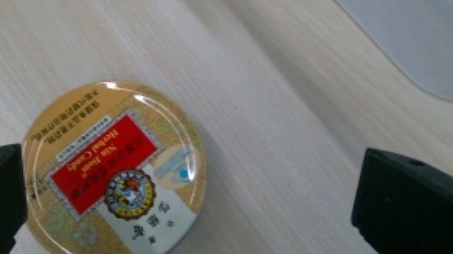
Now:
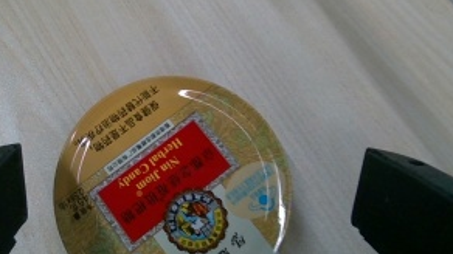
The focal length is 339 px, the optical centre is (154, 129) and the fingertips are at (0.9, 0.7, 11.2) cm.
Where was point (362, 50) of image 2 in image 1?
[274, 52]
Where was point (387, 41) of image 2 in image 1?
[293, 44]
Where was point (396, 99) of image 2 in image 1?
[302, 91]
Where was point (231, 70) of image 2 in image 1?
[167, 75]
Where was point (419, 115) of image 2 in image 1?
[321, 102]
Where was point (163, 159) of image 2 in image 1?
[103, 146]
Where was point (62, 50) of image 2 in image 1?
[25, 66]
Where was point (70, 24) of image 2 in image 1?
[31, 44]
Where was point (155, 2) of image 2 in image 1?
[103, 22]
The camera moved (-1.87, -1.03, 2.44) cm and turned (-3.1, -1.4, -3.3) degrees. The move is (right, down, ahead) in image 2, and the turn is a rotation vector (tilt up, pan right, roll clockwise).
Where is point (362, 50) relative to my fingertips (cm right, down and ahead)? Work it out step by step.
Same point in image 1: (274, 52)
Lens distortion: small
Without the rotation = (274, 52) rotated by (3.1, 1.4, 3.3) degrees = (290, 39)
Shift in x = 290 - 362 = -72 px
Pixels from centre = 290 - 154 = 136 px
Depth = (focal length × move right - pixels from centre × move ahead) / shift = (339 × (-1.87) - 136 × 2.44) / (-72) = (-633.93 - 331.84) / (-72) = -965.77 / (-72) = 13.4 cm
Right of the camera = (x - centre x) × depth / focal length = (362 - 154) × 13.4 / 339 = 8.2 cm
Down from the camera = (y - centre y) × depth / focal length = (50 - 129) × 13.4 / 339 = -3.1 cm
Offset = (right, down, depth) - fingertips = (8.2, -3.1, 13.4) - (0.9, 0.7, 11.2) = (7.3, -3.8, 2.2) cm
Would closing now pinch that exact spot? no
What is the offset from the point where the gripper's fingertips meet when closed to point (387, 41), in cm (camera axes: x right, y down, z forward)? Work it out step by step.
Same point in image 1: (293, 44)
Lens distortion: small
Without the rotation = (293, 44) rotated by (3.1, 1.4, 3.3) degrees = (310, 32)
Shift in x = 310 - 387 = -77 px
Pixels from centre = 310 - 154 = 156 px
Depth = (focal length × move right - pixels from centre × move ahead) / shift = (339 × (-1.87) - 156 × 2.44) / (-77) = (-633.93 - 380.64) / (-77) = -1014.57 / (-77) = 13.2 cm
Right of the camera = (x - centre x) × depth / focal length = (387 - 154) × 13.2 / 339 = 9.1 cm
Down from the camera = (y - centre y) × depth / focal length = (41 - 129) × 13.2 / 339 = -3.4 cm
Offset = (right, down, depth) - fingertips = (9.1, -3.4, 13.2) - (0.9, 0.7, 11.2) = (8.2, -4.1, 2.0) cm
Would closing now pinch that exact spot? no
